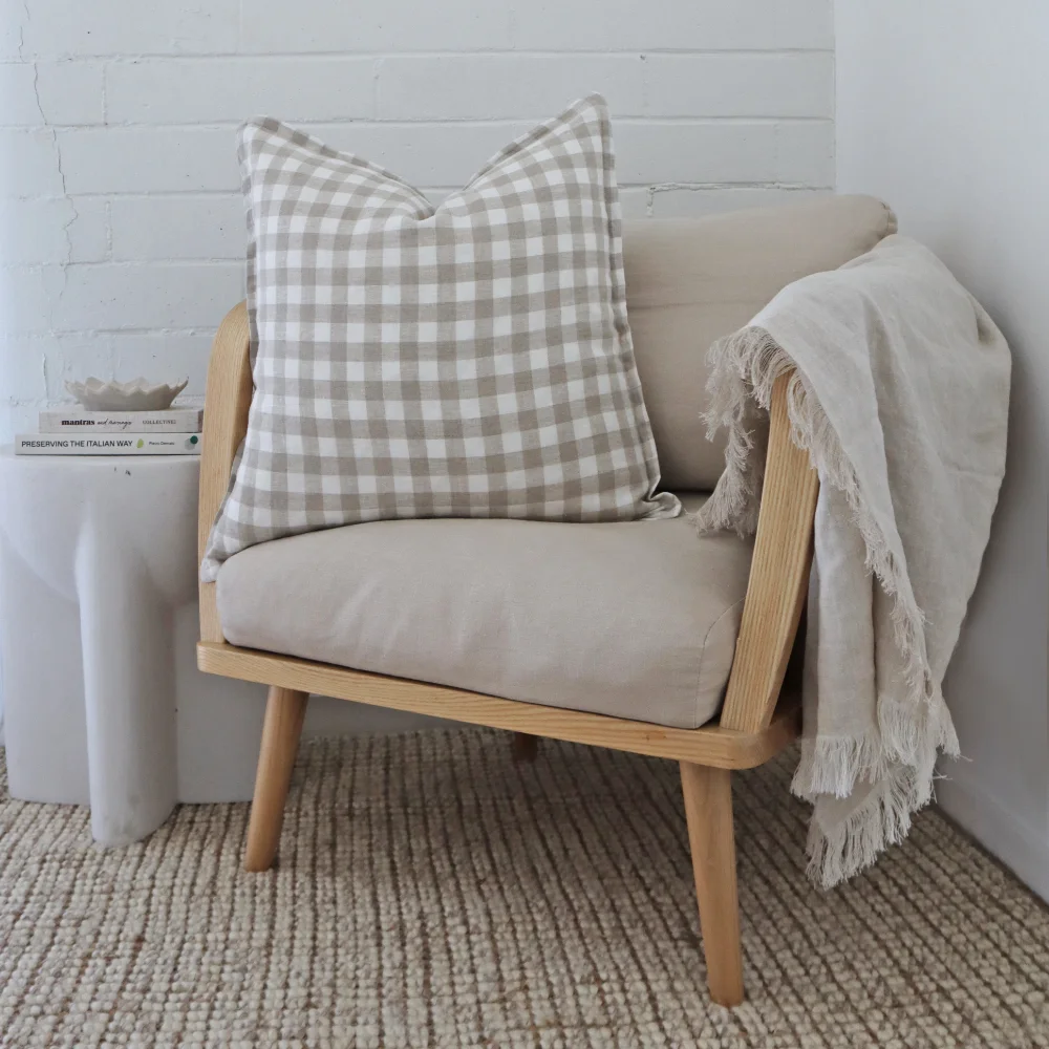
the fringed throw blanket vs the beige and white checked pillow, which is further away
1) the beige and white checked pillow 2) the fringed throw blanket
1)
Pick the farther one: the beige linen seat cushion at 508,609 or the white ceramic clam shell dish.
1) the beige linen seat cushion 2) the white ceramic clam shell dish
2)
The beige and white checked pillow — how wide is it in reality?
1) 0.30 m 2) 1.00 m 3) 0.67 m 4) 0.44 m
4)
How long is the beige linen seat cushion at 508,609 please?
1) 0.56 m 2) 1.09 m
1)
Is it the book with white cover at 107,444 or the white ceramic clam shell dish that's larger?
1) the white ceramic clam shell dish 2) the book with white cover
2)
